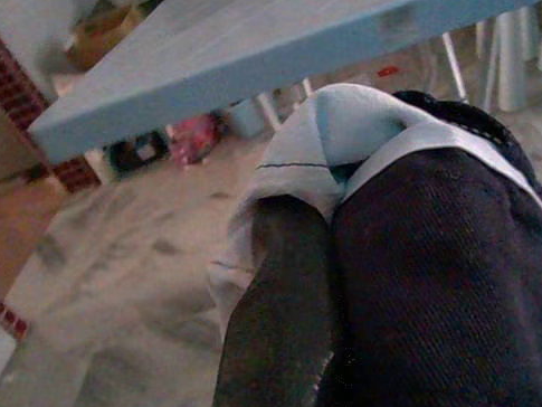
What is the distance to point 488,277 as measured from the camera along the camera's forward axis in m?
0.059

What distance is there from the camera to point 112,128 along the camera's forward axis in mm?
451

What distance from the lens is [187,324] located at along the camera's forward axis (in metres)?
1.164

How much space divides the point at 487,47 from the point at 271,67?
0.547 meters

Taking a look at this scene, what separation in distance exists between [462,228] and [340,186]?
0.026 metres

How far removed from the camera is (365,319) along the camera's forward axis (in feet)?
0.194

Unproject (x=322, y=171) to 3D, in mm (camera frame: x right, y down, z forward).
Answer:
(10, -6, 85)

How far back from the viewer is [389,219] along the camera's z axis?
66 mm

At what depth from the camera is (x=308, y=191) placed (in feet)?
0.271

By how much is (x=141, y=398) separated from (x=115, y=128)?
78.9 centimetres

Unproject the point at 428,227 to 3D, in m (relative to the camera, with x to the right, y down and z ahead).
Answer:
(0.022, 0.003, 0.063)

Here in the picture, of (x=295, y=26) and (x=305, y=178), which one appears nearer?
(x=305, y=178)

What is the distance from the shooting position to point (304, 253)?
2.72 inches

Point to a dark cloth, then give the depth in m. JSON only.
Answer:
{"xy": [444, 285], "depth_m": 0.058}

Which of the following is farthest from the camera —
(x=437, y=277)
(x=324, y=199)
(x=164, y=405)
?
(x=164, y=405)

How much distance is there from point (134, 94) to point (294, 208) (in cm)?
38.7

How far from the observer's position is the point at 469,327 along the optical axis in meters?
0.056

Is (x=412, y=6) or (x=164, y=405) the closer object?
(x=412, y=6)
